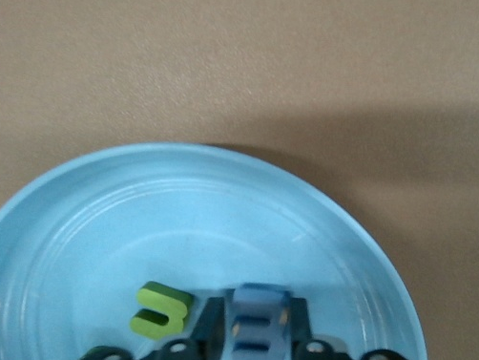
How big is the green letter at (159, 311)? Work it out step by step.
Actual size ~ 2.5 cm
Edge pixels: (151, 339), (168, 286)
Size in pixels = sqrt((168 - 151)**2 + (339 - 286)**2) = 56 px
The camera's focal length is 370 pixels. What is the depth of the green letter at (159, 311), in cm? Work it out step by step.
Depth = focal length * actual size / size in pixels = 370 * 2.5 / 56 = 16.5 cm
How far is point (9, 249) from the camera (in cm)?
15.6
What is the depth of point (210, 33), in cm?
14.9
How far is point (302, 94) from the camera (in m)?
0.151
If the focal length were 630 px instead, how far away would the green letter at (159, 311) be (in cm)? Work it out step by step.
Depth = focal length * actual size / size in pixels = 630 * 2.5 / 56 = 28.1 cm
